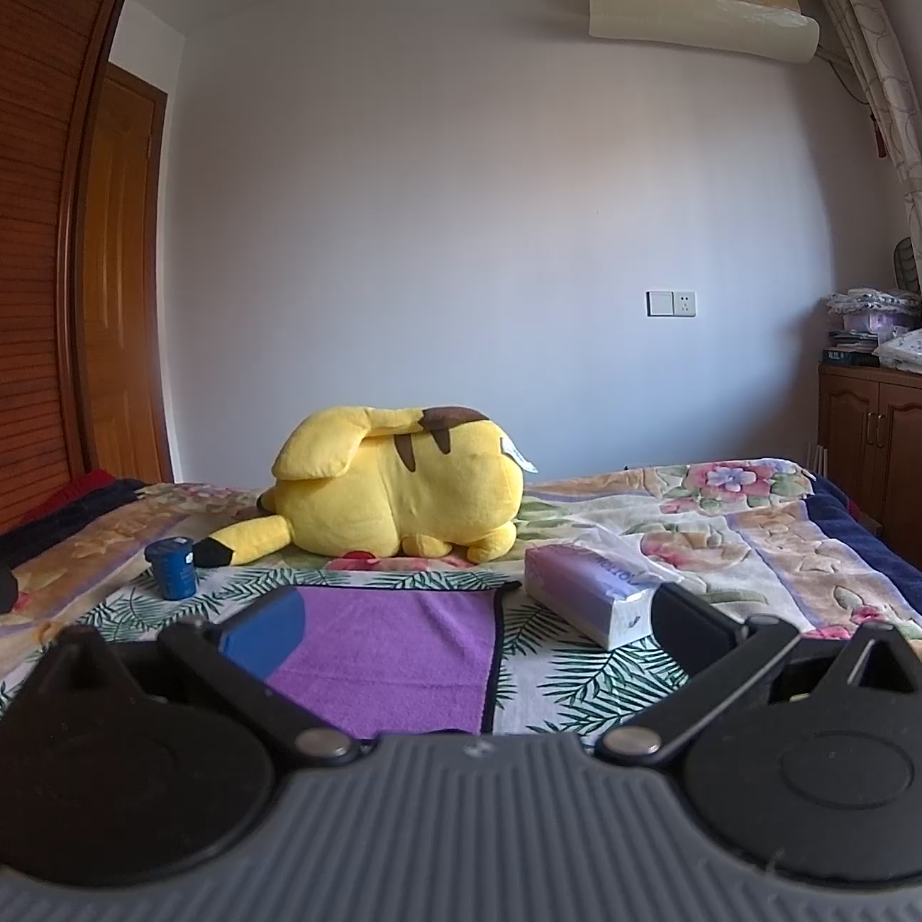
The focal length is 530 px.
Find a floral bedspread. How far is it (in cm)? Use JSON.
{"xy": [735, 526], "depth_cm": 76.8}
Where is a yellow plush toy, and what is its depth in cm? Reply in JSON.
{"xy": [377, 481], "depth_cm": 74.1}
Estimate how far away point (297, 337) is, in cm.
174.2
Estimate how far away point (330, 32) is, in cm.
146.3
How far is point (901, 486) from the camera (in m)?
1.119
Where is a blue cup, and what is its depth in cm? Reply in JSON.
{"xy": [172, 555], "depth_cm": 54.5}
